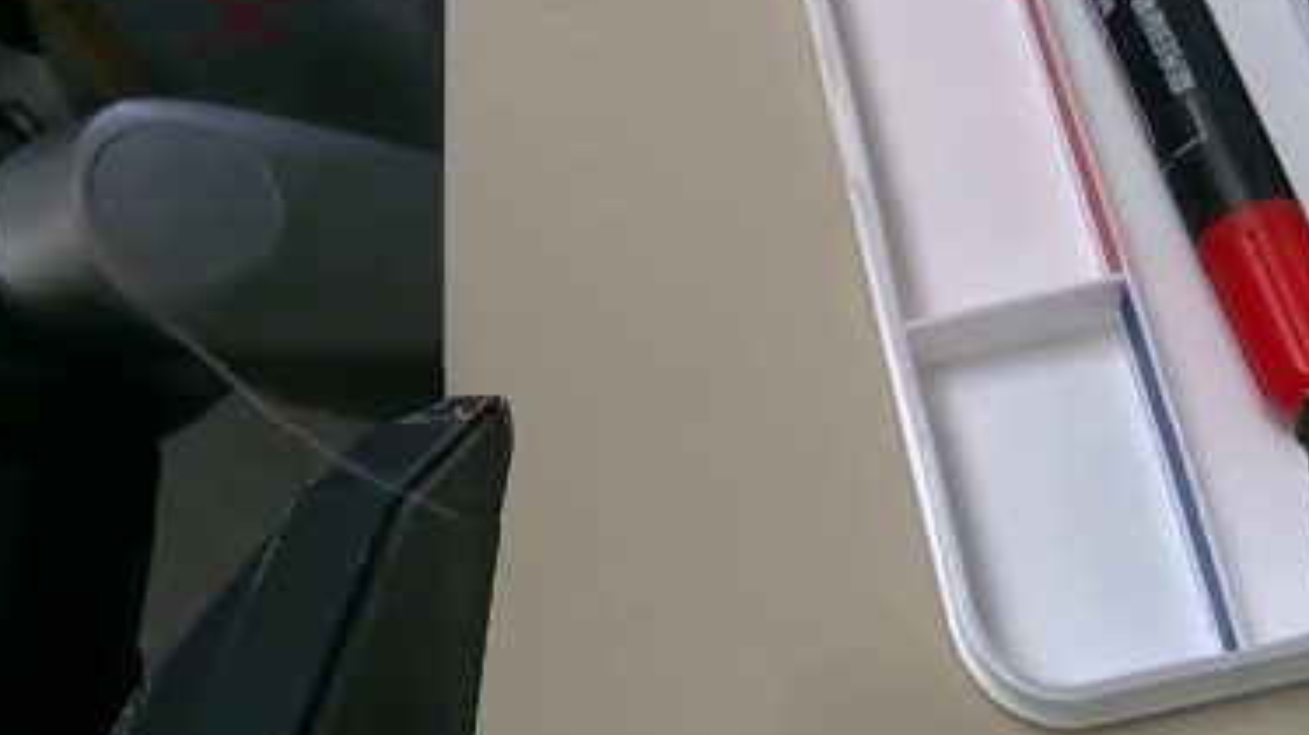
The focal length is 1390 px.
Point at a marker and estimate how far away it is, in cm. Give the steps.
Pixel: (1230, 190)
Edge pixels: (1147, 120), (1239, 77)
Size in the image = sqrt((1239 - 1147)^2 + (120 - 77)^2) = 102 px
Actual size ≈ 1.6 cm
Depth = focal length * actual size / size in the image = 1390 * 1.6 / 102 = 21.8 cm
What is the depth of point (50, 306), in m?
0.394
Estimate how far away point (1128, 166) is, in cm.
23.2
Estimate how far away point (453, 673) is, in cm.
10.3
